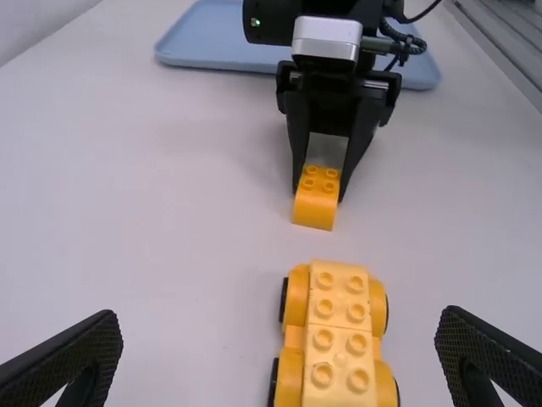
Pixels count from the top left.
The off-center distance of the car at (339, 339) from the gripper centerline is 29 millimetres to the right.
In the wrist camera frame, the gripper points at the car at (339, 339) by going down.
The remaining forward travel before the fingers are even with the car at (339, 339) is 44 millimetres.
